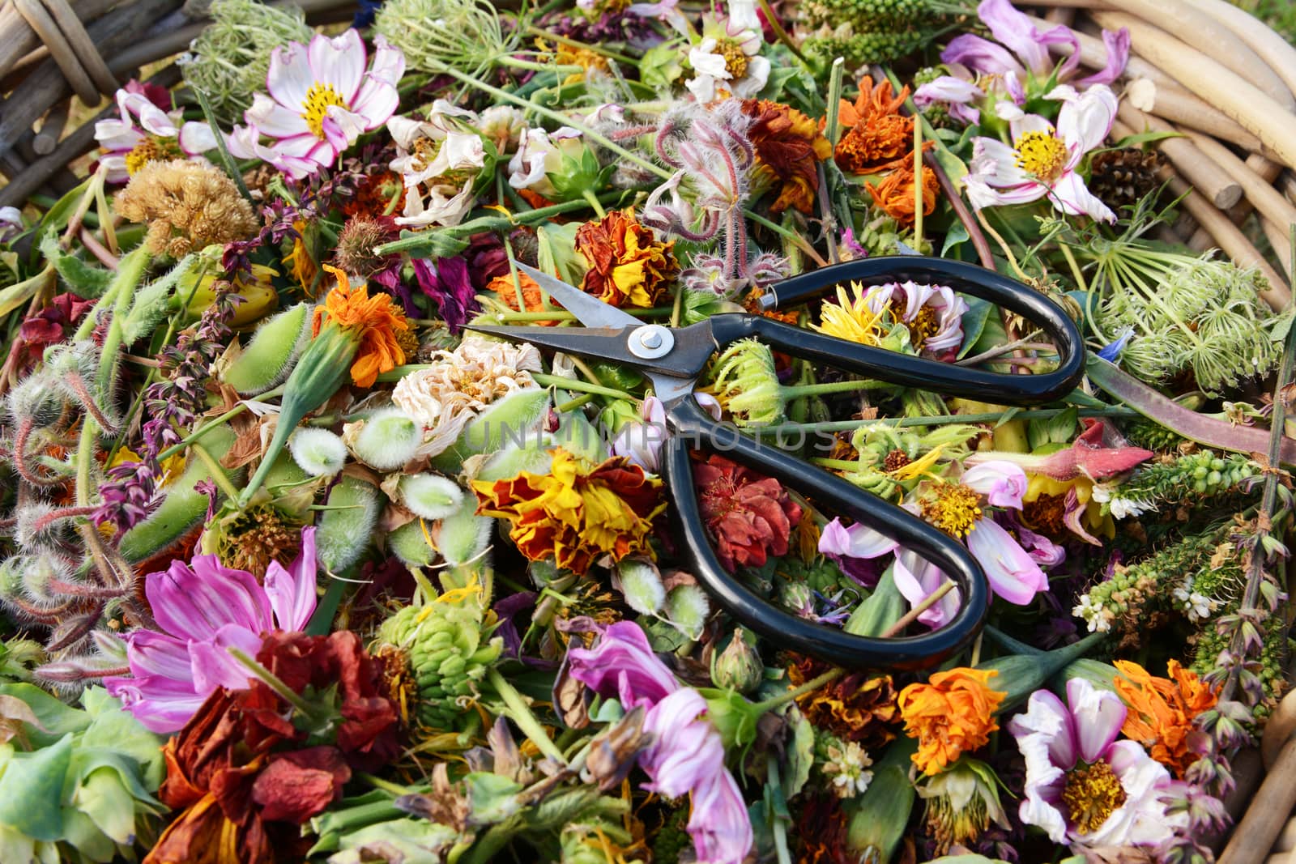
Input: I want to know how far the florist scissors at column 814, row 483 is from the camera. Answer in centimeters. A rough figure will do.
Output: 38
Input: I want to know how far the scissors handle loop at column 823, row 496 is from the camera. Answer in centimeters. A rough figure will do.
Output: 39
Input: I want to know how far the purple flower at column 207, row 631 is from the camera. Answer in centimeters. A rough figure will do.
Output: 38
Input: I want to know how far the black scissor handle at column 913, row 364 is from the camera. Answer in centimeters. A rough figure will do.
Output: 40
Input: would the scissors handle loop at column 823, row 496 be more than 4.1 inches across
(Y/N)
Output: N
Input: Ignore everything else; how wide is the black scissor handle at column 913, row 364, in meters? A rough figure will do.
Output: 0.04
